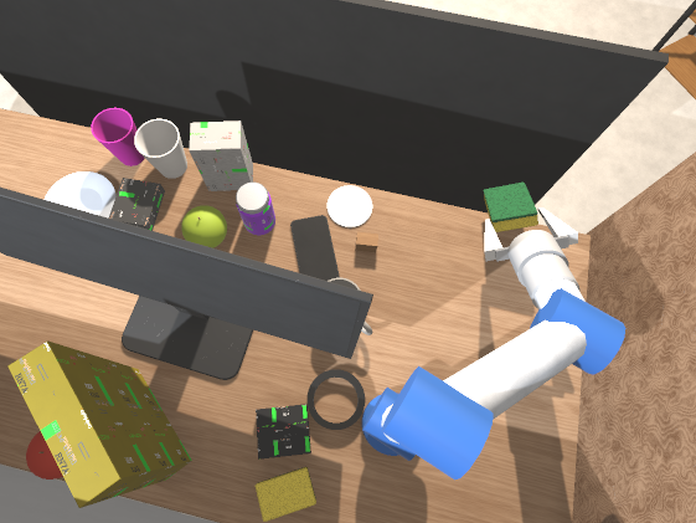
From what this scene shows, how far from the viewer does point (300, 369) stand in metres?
0.874

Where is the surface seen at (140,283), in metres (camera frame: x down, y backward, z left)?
(0.030, -0.660, 0.280)

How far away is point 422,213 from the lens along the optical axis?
0.979 meters

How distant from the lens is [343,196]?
978mm

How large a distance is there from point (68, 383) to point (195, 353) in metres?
0.309

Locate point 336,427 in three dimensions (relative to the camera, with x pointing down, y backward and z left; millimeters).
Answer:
(274, -823, 19)

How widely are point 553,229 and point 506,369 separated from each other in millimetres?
355

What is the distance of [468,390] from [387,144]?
2.971 ft

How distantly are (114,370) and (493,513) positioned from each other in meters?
0.637

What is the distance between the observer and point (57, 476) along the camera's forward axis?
75.8 centimetres

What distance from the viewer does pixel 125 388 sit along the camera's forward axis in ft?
2.408

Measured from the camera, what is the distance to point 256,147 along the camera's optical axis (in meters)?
1.453

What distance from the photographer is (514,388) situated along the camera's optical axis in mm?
520

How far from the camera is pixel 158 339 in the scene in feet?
2.852

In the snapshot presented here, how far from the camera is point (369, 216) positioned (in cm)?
96.7

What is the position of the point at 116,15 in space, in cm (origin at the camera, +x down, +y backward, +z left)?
(-53.2, -104.7, 50.2)

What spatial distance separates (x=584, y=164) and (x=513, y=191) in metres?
1.022
